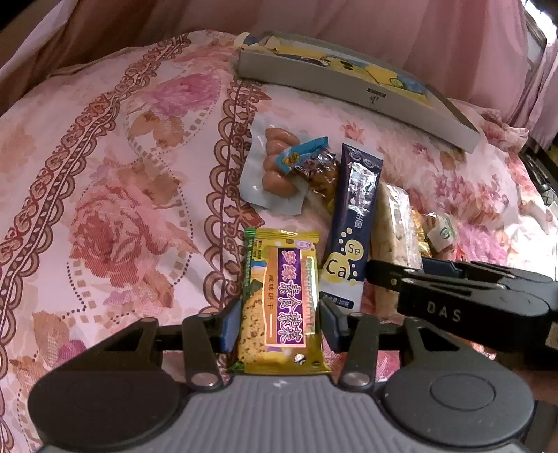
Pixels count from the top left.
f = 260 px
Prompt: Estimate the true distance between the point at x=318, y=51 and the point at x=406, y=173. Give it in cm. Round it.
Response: The distance is about 33 cm.

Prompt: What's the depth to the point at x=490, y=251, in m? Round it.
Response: Close to 0.28 m.

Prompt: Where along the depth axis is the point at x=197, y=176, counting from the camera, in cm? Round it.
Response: Close to 20 cm.

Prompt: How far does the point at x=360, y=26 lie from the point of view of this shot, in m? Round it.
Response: Around 0.42 m.

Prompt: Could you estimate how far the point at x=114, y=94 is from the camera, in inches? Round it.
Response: About 9 in from the camera.

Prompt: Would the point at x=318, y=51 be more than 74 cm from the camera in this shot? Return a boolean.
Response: false

